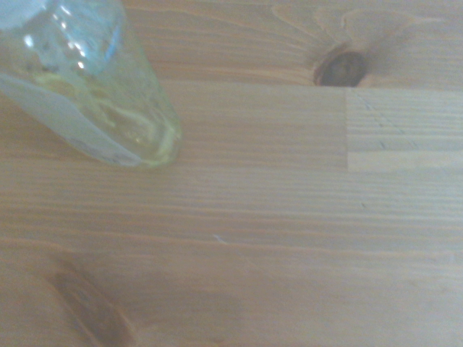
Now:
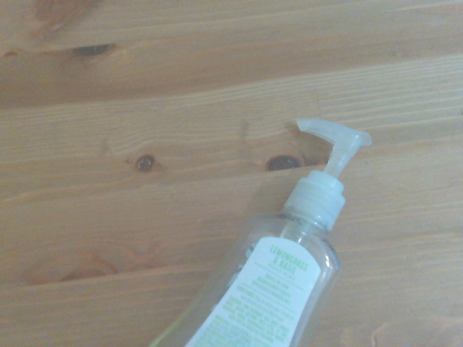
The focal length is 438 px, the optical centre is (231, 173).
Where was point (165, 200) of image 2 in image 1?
out of view
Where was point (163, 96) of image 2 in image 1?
out of view
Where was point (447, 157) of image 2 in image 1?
out of view
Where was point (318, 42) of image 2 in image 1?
out of view
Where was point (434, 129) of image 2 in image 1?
out of view
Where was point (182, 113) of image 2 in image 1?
out of view
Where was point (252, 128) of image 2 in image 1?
out of view
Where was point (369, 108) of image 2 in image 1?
out of view
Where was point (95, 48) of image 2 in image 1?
out of view
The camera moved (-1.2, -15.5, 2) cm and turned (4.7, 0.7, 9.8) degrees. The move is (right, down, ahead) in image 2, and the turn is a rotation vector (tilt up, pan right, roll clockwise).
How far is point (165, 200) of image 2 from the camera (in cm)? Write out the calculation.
In image 1: out of view, so can't triangulate
Estimated depth ≈ 26.4 cm
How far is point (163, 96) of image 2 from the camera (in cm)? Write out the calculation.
In image 1: out of view, so can't triangulate
Estimated depth ≈ 28.1 cm
